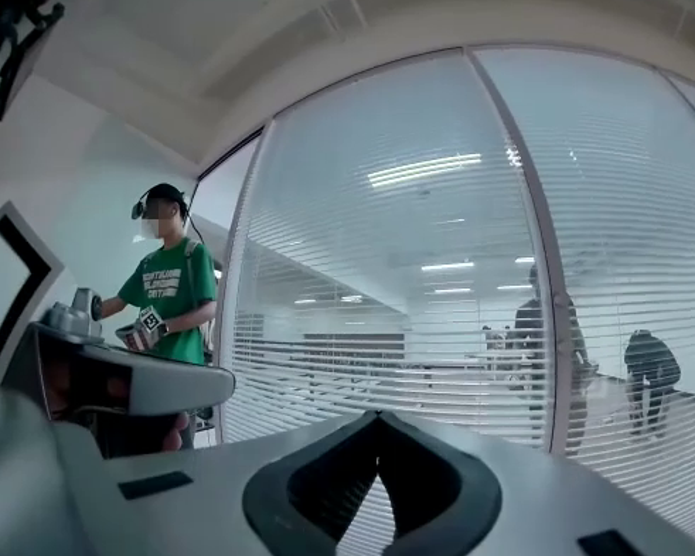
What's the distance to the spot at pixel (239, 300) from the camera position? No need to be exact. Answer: 29 inches.
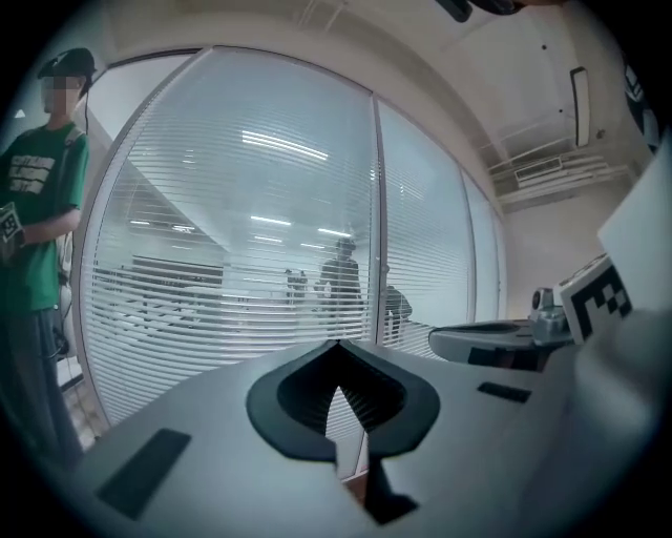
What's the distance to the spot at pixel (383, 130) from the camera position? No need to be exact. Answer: 26 inches.
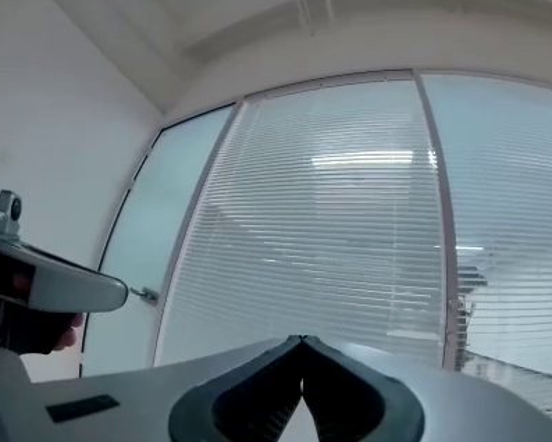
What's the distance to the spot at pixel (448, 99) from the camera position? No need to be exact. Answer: 27 inches.
